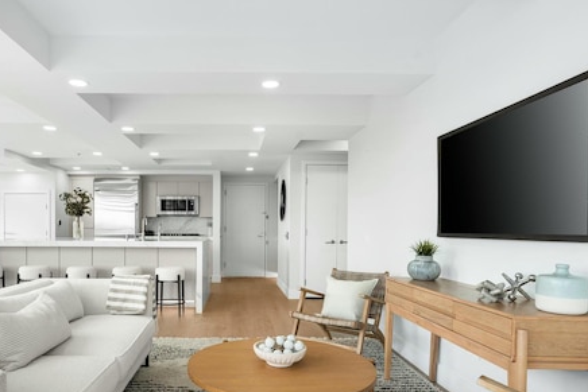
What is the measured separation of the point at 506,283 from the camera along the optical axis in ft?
7.87

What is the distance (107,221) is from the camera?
8.11 m

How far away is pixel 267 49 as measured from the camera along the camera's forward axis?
3054 mm

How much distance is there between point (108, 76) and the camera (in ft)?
9.77

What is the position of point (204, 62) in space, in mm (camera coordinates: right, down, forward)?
(-672, -972, 2965)

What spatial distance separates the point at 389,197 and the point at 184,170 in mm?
5229

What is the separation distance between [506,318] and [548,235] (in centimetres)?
55

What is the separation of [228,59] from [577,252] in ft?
7.87

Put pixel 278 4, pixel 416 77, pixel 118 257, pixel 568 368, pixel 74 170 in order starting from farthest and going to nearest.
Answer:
pixel 74 170
pixel 118 257
pixel 416 77
pixel 278 4
pixel 568 368

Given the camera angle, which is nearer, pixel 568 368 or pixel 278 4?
pixel 568 368

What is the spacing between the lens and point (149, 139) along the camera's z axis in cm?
588

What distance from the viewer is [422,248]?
2.98 m

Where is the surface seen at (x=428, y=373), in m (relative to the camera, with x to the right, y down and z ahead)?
(1.02, 1.38, 3.12)

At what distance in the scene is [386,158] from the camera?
13.5ft

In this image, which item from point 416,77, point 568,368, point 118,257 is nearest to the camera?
point 568,368

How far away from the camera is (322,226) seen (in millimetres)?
6369

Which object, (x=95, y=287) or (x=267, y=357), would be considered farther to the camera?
(x=95, y=287)

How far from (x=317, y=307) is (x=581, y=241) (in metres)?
4.29

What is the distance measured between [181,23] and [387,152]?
225cm

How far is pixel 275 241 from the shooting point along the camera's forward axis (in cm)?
922

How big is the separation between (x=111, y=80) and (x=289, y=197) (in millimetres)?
3942

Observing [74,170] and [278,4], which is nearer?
[278,4]

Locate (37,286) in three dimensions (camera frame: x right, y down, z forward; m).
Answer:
(-2.02, 0.71, 2.85)
